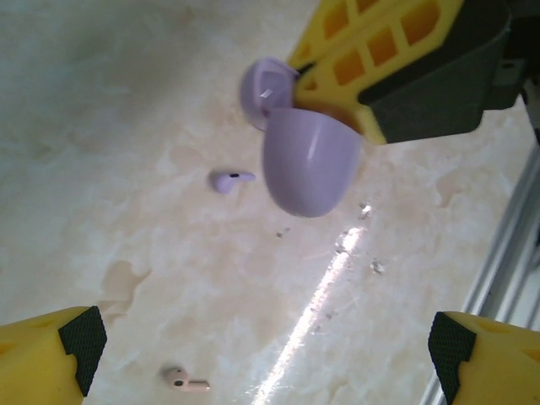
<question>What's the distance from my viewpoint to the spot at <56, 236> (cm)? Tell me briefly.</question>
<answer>The camera sees the spot at <56, 236> at a depth of 22.6 centimetres.</answer>
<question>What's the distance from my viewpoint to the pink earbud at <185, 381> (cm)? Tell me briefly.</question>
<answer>The camera sees the pink earbud at <185, 381> at a depth of 23.3 centimetres.</answer>
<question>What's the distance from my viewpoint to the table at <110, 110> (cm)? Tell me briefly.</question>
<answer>The camera sees the table at <110, 110> at a depth of 24.3 centimetres.</answer>
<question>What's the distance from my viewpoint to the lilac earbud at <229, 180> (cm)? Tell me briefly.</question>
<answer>The camera sees the lilac earbud at <229, 180> at a depth of 25.1 centimetres.</answer>
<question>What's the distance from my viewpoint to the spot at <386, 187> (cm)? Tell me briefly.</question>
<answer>The camera sees the spot at <386, 187> at a depth of 30.5 centimetres.</answer>
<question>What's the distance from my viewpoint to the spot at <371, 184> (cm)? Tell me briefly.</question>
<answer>The camera sees the spot at <371, 184> at a depth of 30.1 centimetres.</answer>
